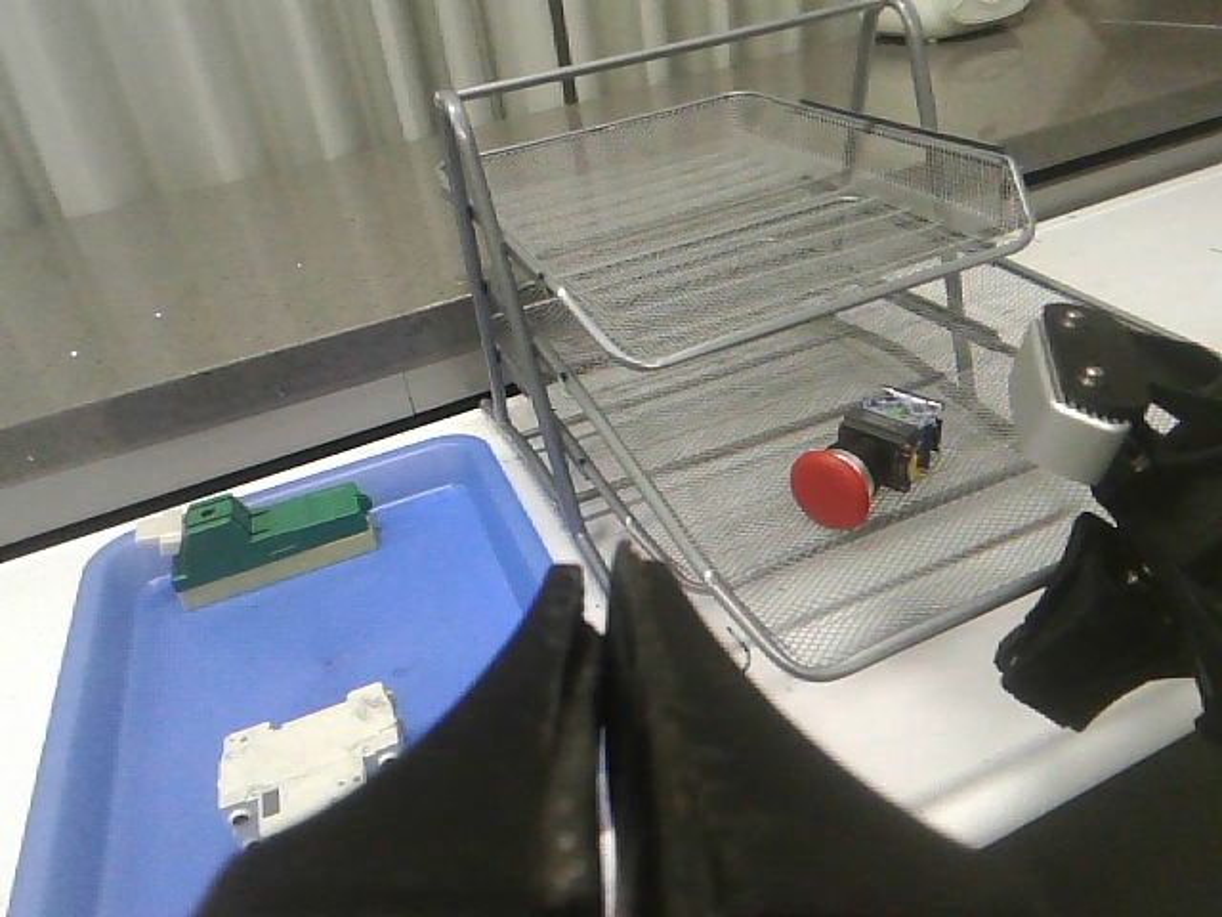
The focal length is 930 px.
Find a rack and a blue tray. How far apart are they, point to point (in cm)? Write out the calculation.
Rack: at (749, 258), depth ≈ 53.2 cm
Blue tray: at (128, 835), depth ≈ 43.2 cm
Gap across the image ≈ 41.1 cm
Depth gap = 53.2 - 43.2 = 10.0 cm
Total distance = sqrt(gap across the image^2 + depth gap^2) = sqrt(41.1^2 + 10.0^2) = 42.3 cm
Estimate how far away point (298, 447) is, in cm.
72.5
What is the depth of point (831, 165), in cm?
64.7
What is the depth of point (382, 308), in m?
0.718
